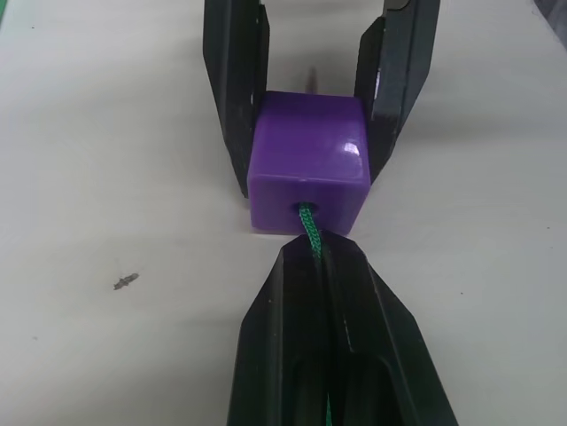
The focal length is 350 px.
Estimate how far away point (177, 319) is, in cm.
10.1
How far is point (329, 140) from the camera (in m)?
0.089
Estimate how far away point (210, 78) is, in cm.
9.6
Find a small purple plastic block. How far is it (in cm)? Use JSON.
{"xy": [310, 151], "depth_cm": 8.8}
